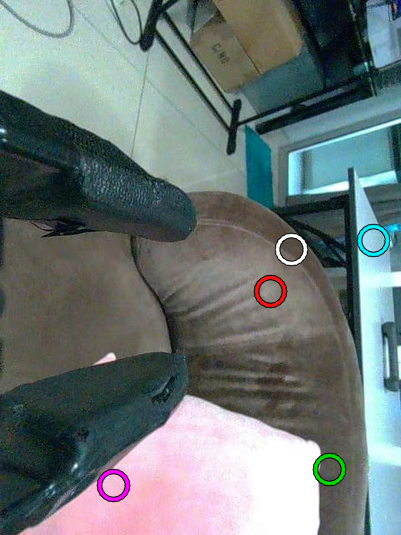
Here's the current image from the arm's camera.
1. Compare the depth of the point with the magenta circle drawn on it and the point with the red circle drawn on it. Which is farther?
The point with the red circle drawn on it
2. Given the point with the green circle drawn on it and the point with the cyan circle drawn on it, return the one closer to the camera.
The point with the green circle drawn on it
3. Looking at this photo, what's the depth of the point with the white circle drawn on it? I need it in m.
Around 0.637 meters
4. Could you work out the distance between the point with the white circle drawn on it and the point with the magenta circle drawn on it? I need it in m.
Around 0.466 meters
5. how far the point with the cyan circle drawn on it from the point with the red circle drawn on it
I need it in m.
Around 0.603 meters
